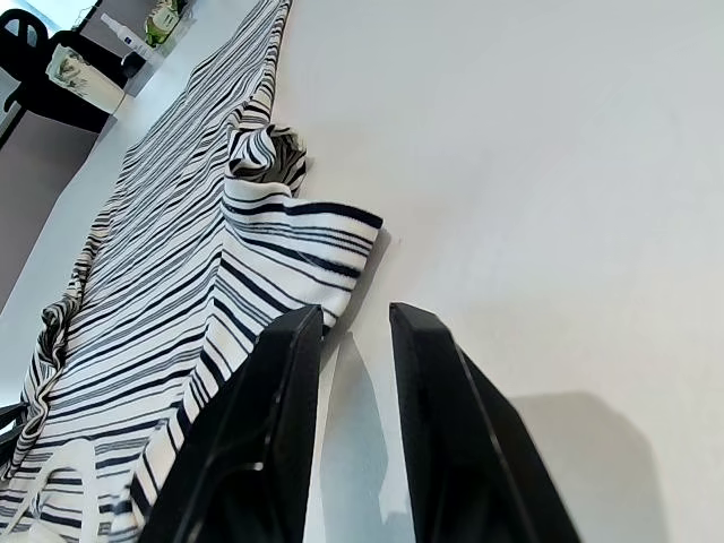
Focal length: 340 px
farther from camera (the spot at pixel (x=282, y=154) vs the spot at pixel (x=583, y=247)) ... The spot at pixel (x=282, y=154).
the spot at pixel (x=703, y=210) camera distance ... 0.081 m.
dist the spot at pixel (x=152, y=267) to the spot at pixel (x=673, y=225) ... 0.303 m.
closer: the spot at pixel (x=269, y=93) or the spot at pixel (x=304, y=241) ... The spot at pixel (x=304, y=241).
the spot at pixel (x=673, y=225) distance from viewpoint ... 0.083 m.
sensor-to-spot at pixel (x=152, y=267) distance ... 0.269 m.
est. distance the spot at pixel (x=269, y=93) to the spot at pixel (x=583, y=247) ... 0.247 m.
